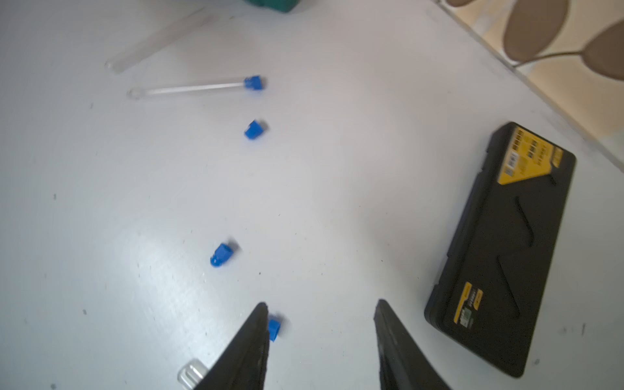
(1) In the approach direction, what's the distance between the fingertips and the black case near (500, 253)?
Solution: 12.3 centimetres.
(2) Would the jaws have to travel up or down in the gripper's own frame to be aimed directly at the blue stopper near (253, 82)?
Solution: Up.
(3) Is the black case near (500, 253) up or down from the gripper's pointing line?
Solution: Down.
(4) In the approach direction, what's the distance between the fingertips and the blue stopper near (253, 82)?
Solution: 25.7 centimetres.
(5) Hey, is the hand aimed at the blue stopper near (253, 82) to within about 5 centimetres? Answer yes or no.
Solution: No.
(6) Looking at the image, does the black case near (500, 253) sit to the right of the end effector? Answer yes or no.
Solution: Yes.
